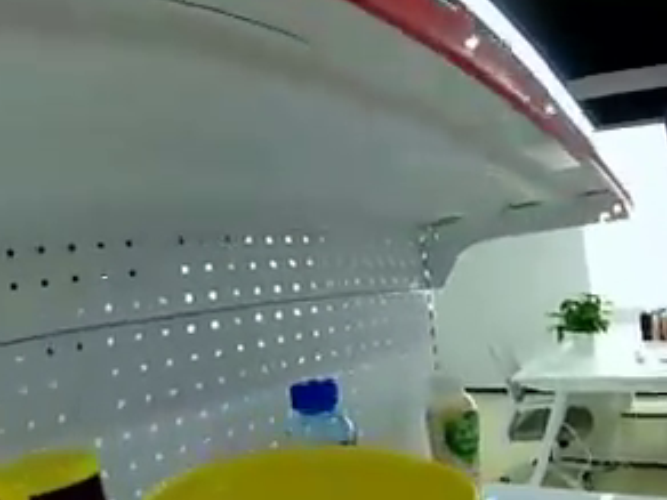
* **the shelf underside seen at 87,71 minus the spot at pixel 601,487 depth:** -210 centimetres
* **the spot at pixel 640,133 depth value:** 388 centimetres
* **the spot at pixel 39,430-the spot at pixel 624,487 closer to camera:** the spot at pixel 39,430
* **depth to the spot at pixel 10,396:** 27 centimetres
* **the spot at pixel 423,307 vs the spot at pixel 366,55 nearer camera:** the spot at pixel 366,55
